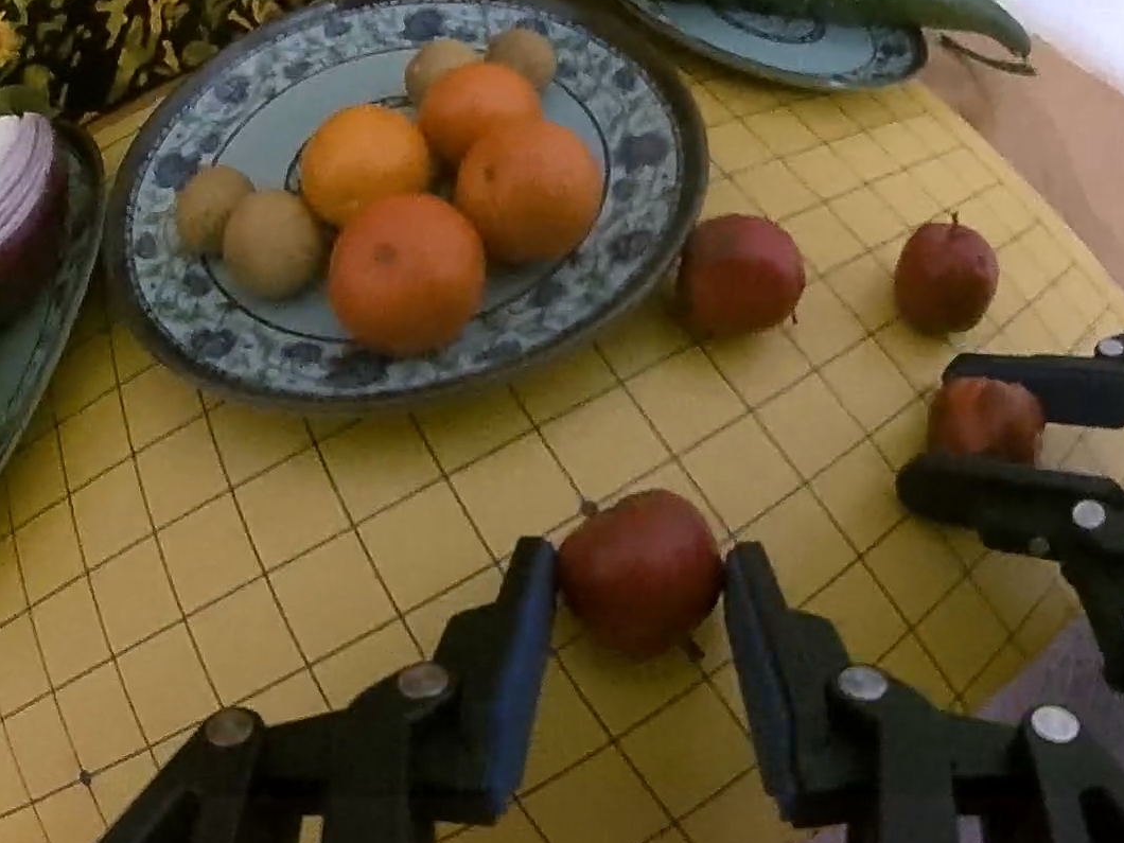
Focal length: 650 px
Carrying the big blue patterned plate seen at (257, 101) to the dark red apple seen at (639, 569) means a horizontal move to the right in the frame.
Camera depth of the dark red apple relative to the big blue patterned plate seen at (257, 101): closer.
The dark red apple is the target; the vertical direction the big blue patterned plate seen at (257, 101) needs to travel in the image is down.
